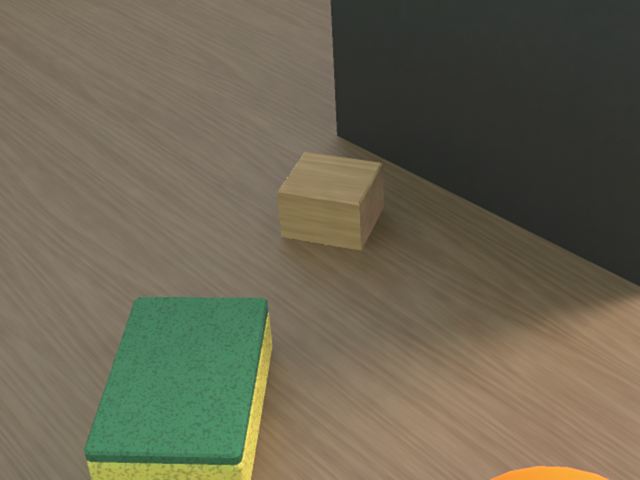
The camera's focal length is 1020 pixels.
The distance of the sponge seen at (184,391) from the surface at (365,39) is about 237 millimeters.
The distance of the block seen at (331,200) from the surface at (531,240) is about 104 millimeters.
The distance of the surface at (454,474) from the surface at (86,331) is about 186 millimeters.
